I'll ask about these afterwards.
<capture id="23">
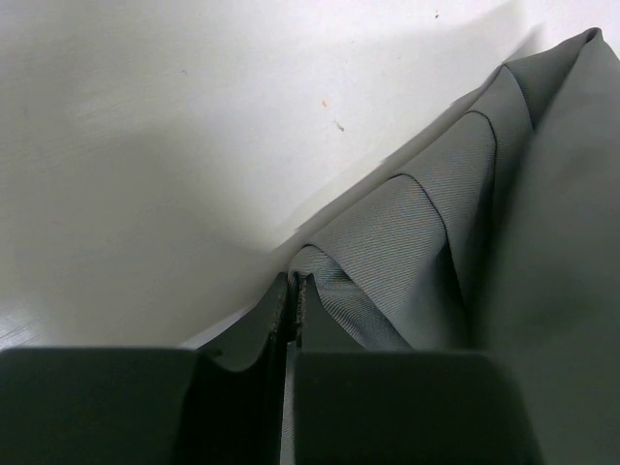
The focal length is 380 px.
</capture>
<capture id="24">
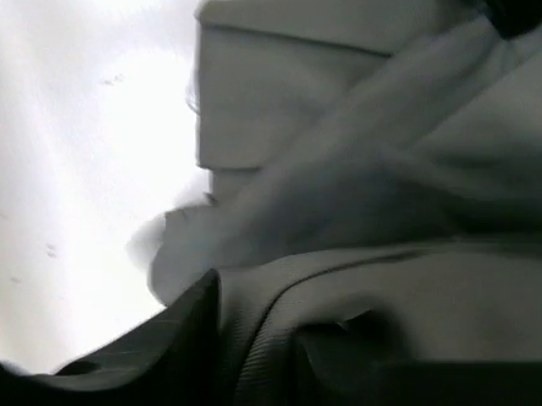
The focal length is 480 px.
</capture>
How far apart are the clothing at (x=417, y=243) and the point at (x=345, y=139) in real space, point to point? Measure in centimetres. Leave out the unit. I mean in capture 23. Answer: 6
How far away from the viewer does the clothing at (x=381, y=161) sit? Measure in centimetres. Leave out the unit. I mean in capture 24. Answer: 23
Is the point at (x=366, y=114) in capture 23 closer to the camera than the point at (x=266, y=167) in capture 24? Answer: Yes.
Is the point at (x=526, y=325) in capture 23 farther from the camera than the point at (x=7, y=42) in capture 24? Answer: No.
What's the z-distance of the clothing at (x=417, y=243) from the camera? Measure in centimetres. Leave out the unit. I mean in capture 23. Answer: 17
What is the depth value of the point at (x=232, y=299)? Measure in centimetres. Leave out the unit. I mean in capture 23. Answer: 14
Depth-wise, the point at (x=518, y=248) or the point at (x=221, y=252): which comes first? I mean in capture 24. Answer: point at (x=518, y=248)
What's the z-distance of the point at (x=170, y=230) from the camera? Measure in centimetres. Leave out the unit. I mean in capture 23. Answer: 12
